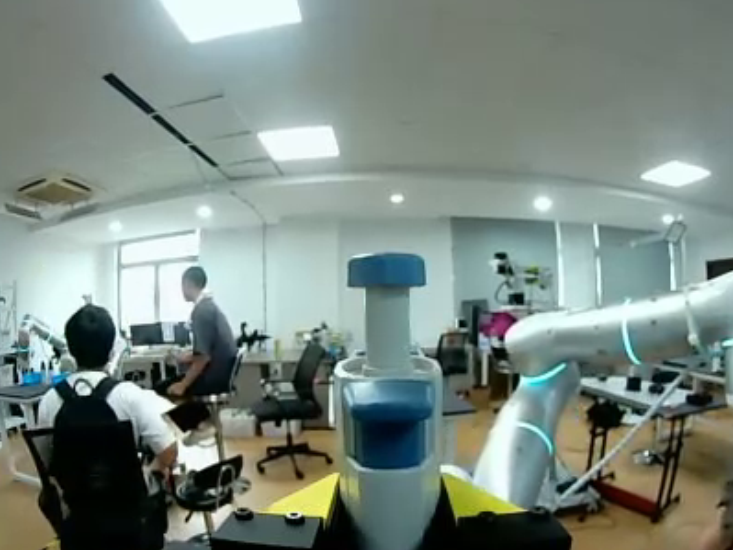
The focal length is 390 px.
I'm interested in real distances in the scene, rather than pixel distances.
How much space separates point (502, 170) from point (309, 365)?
274.1 cm

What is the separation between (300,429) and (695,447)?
3.822 meters

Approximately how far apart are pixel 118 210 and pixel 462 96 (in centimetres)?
374.6

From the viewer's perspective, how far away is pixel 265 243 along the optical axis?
5.430 metres

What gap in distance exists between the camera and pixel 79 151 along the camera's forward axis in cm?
244.4

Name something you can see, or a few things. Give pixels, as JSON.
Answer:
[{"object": "pipette", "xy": [388, 407]}]

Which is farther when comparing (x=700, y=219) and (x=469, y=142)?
(x=700, y=219)

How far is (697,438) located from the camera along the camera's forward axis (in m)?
2.441

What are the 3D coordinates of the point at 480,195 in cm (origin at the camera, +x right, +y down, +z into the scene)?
(131.4, -95.2, 438.8)

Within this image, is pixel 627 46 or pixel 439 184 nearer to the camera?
pixel 627 46

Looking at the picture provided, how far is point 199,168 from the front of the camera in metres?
3.409

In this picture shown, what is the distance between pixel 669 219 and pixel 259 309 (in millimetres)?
6237

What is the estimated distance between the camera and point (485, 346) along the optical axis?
15.769 feet

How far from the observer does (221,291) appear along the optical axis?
5356mm

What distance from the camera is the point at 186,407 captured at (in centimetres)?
219.6

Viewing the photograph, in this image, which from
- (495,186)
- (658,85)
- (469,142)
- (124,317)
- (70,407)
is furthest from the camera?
(124,317)

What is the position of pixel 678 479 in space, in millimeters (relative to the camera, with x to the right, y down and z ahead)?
(2272, 1386, 1851)

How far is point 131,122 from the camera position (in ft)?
7.447
